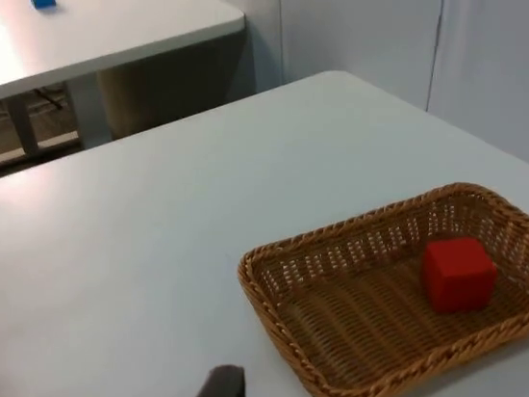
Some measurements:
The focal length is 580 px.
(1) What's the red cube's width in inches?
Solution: 2.7 in
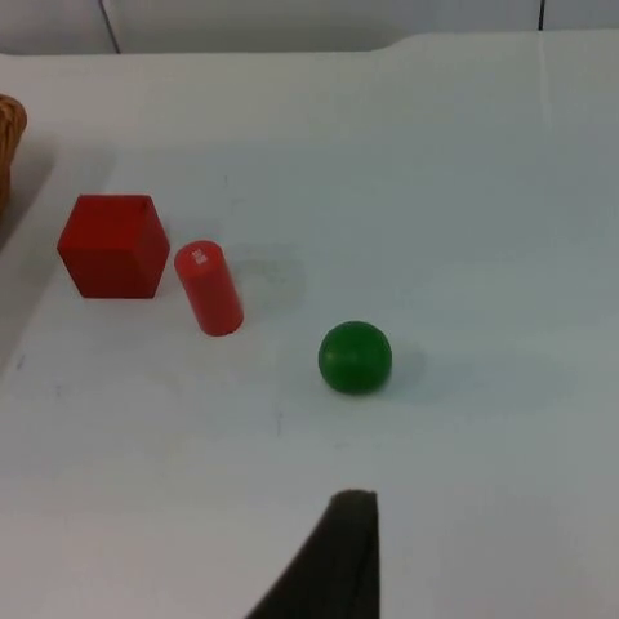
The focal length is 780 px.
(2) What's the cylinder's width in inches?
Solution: 1.1 in
